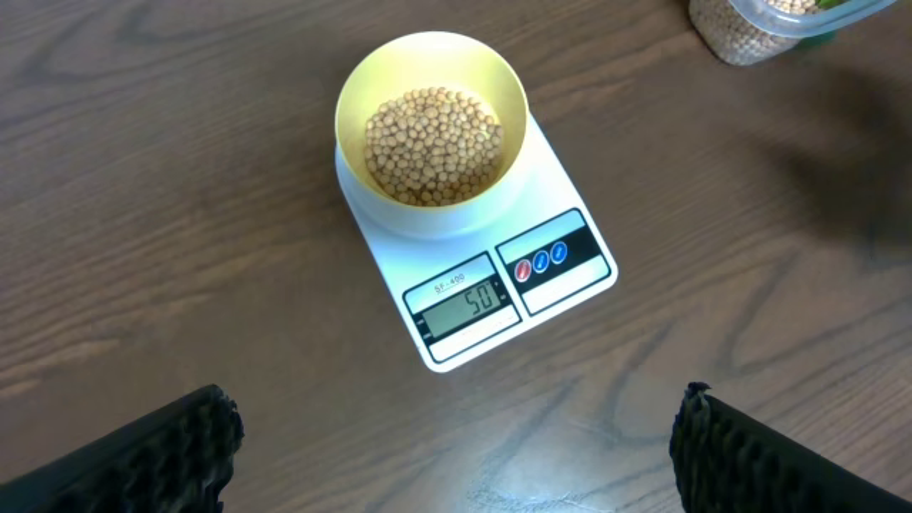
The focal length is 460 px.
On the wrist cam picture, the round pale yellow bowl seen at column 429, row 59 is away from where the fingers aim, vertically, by 55 mm up.
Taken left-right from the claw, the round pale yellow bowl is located 20 mm left.
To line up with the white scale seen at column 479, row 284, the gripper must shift right.
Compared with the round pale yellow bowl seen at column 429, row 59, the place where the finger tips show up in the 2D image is lower.
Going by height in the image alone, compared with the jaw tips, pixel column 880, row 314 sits higher.
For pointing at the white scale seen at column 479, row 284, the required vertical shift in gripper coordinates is down.
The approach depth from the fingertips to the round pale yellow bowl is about 263 mm.
